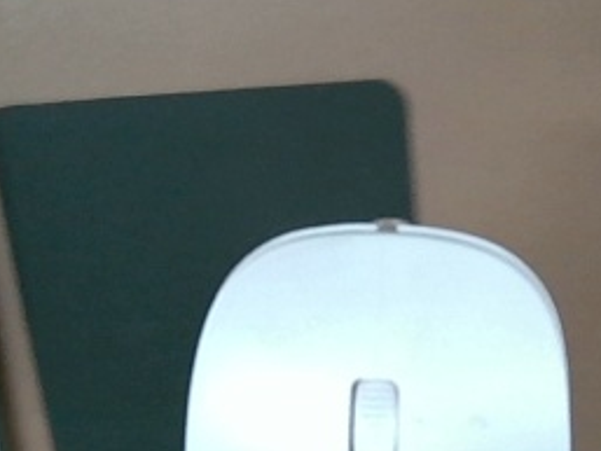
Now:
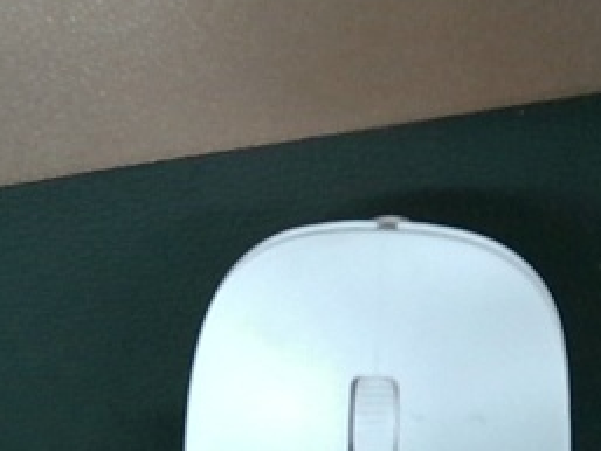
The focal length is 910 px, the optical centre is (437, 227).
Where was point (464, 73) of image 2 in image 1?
[299, 65]
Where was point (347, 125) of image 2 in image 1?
[240, 86]
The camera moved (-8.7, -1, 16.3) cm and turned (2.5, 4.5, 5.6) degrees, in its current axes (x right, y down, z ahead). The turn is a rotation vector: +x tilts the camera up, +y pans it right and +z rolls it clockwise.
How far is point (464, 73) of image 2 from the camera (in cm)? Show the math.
In image 1: (299, 65)
Lens distortion: small
Corrected for the turn = (299, 65) rotated by (-2.5, -4.5, -5.6) degrees = (213, 121)
Disparity in x = 213 - 464 = -251 px
Pixels from centre = 213 - 437 = -224 px
Depth = (focal length * move right - pixels from centre * move ahead) / disparity = (910 * (-8.7) - (-224) * 16.3) / (-251) = (-7917 - (-3651.2)) / (-251) = -4265.8 / (-251) = 17.0 cm
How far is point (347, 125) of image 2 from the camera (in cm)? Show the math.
In image 1: (240, 86)
Lens distortion: small
Corrected for the turn = (240, 86) rotated by (-2.5, -4.5, -5.6) degrees = (154, 148)
Disparity in x = 154 - 347 = -193 px
Pixels from centre = 154 - 437 = -283 px
Depth = (focal length * move right - pixels from centre * move ahead) / disparity = (910 * (-8.7) - (-283) * 16.3) / (-193) = (-7917 - (-4612.9)) / (-193) = -3304.1 / (-193) = 17.1 cm
